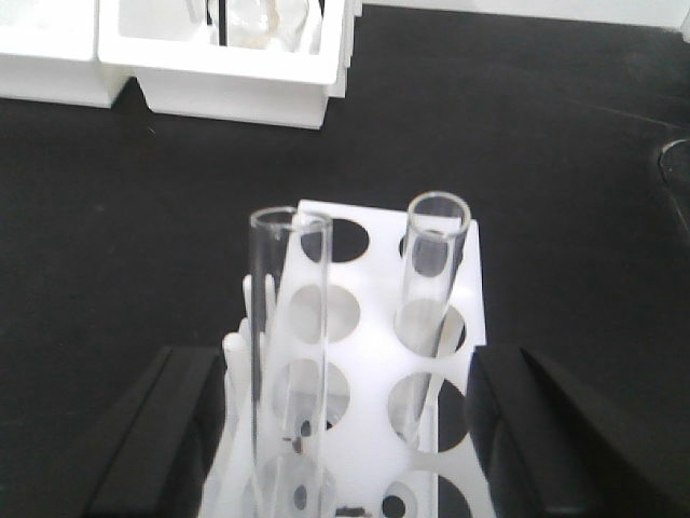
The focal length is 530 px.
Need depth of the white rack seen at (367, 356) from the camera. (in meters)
Its depth is about 0.162 m.
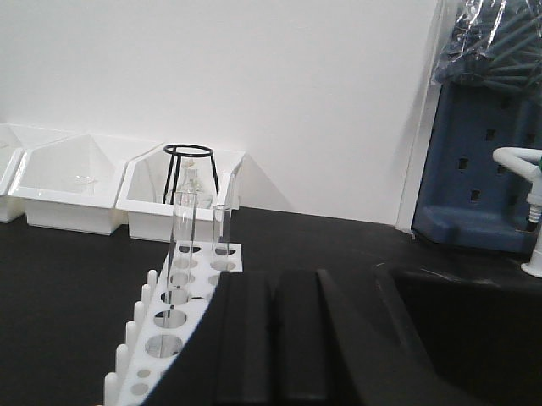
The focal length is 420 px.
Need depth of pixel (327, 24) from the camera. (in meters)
Its depth is about 0.743 m.
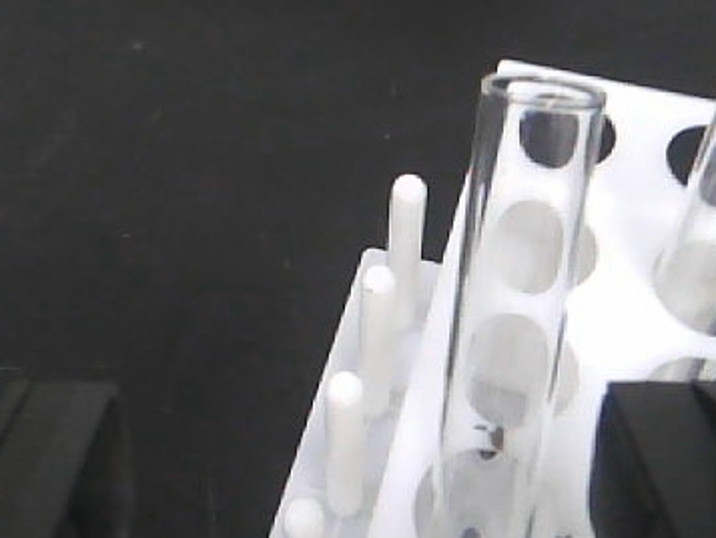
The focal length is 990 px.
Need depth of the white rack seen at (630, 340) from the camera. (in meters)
Its depth is about 0.187 m.
